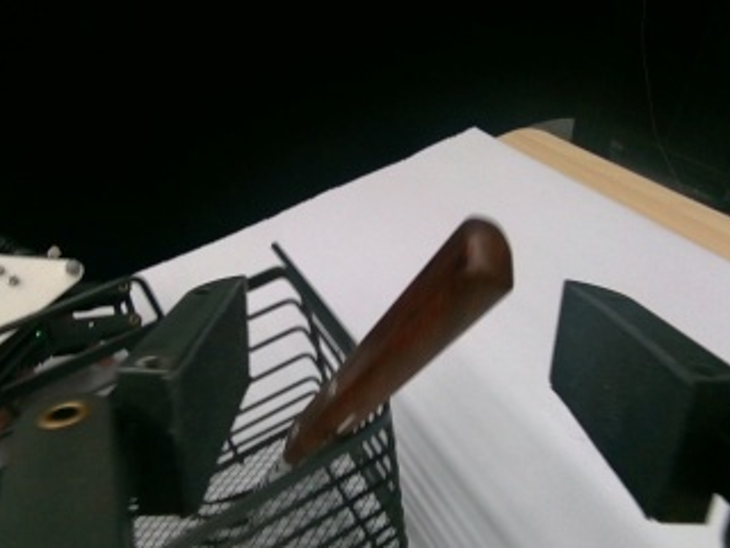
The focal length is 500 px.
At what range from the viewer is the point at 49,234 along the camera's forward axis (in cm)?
84.8

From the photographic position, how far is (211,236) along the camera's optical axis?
1018 millimetres

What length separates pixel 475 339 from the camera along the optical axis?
0.315m

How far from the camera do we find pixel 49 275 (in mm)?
223

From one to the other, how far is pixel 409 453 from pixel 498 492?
1.88 inches

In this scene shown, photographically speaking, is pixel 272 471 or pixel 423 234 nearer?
pixel 272 471

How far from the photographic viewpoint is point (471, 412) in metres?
0.278

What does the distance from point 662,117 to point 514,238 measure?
4.086 feet

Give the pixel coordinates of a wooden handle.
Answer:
(407,332)

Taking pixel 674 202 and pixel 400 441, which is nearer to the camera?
pixel 400 441

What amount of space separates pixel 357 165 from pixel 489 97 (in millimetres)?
391

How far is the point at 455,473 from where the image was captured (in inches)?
9.97

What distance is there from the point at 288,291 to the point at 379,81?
79.2 cm

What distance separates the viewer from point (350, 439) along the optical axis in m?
0.133

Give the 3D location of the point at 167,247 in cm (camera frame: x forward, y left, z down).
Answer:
(98.0, 39.4, -5.3)

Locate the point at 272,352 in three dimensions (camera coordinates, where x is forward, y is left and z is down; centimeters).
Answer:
(32.4, 6.0, 5.1)

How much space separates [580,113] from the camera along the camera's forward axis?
1.419 meters

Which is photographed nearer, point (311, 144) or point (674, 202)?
point (674, 202)
